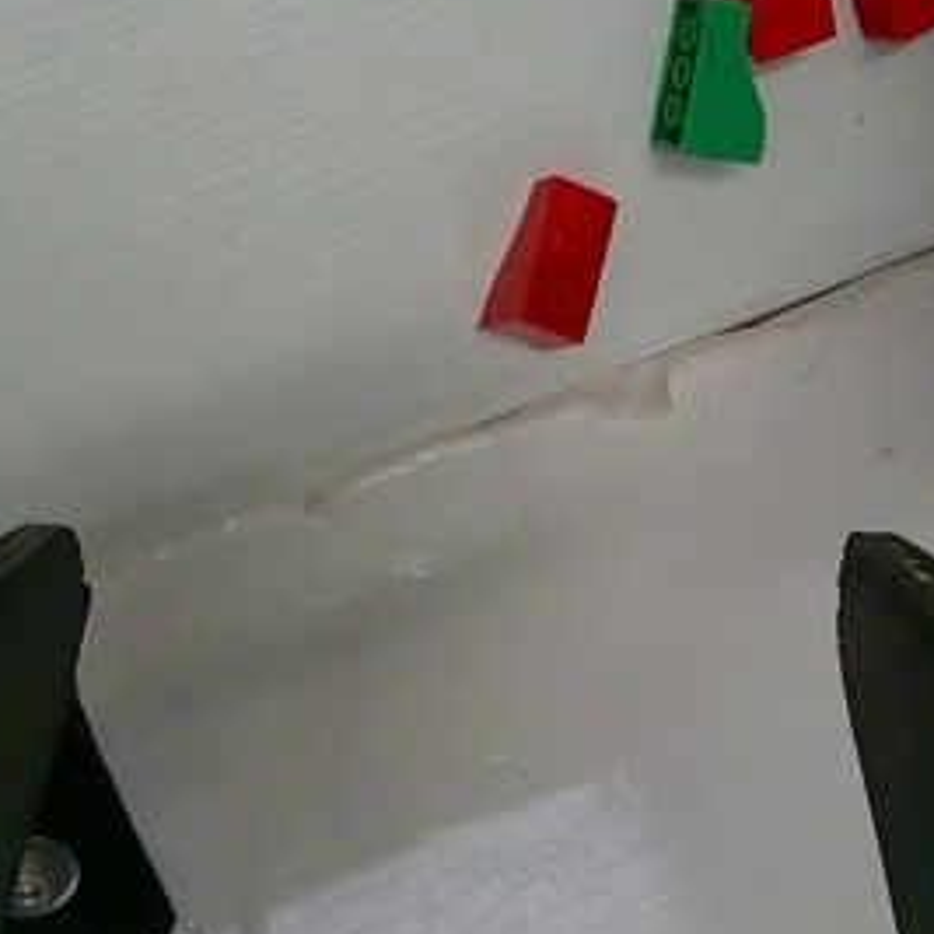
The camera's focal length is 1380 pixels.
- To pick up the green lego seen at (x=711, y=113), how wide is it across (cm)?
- 1.9 cm
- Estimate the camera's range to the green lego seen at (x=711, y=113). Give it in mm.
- 281 mm
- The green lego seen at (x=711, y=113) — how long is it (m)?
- 0.032 m
